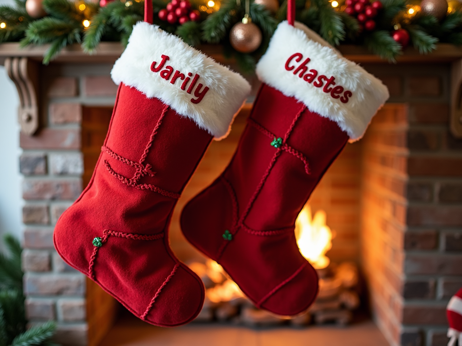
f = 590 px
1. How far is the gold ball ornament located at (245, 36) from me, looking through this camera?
111.3 centimeters.
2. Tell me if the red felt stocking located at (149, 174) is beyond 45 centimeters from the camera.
Yep.
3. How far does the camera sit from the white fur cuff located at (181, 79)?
91.4 centimeters.
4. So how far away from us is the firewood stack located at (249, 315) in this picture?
149.0 centimeters.
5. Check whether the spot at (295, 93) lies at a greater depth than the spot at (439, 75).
Nope.
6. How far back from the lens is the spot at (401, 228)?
130.7 centimeters.
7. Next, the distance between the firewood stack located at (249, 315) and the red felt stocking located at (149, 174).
67.9 centimeters.
